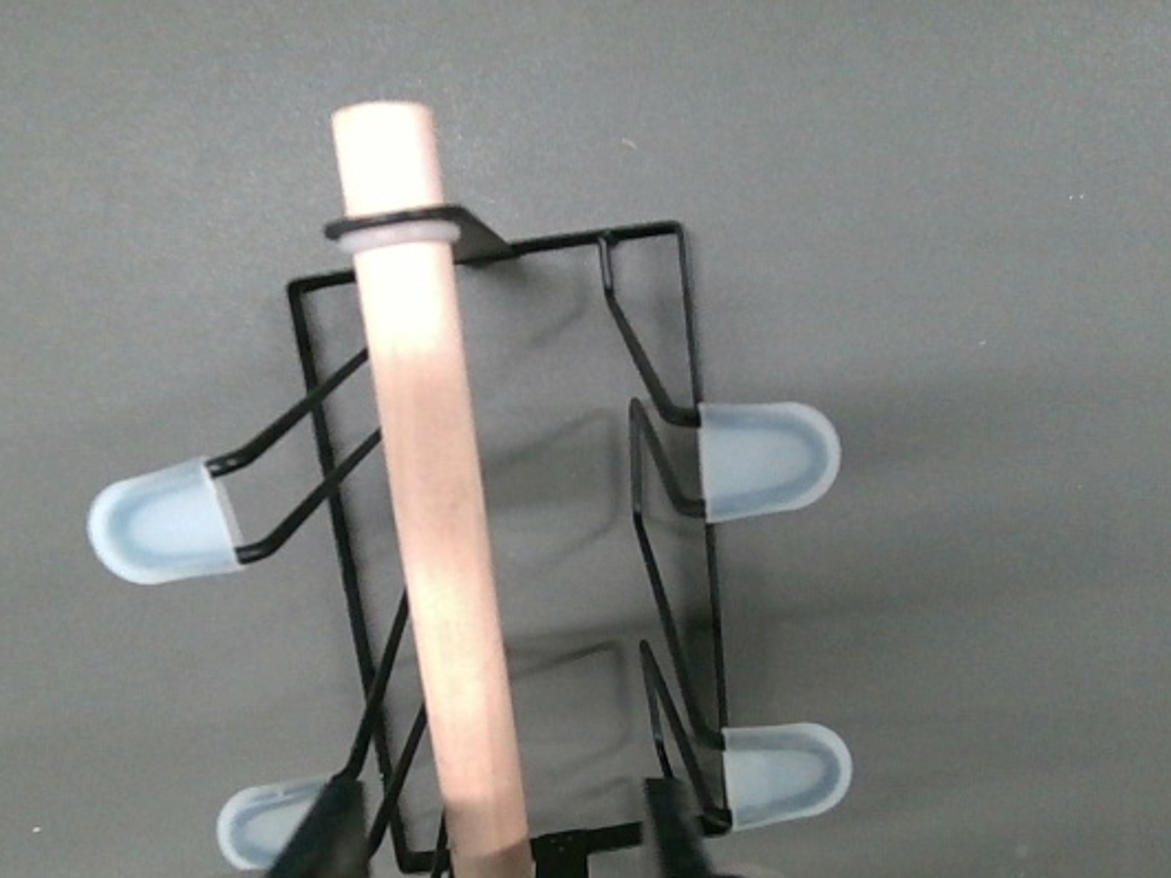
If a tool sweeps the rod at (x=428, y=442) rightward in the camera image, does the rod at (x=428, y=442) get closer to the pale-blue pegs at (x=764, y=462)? Yes.
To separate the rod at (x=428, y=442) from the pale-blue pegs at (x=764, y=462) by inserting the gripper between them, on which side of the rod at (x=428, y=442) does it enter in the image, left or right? Right.
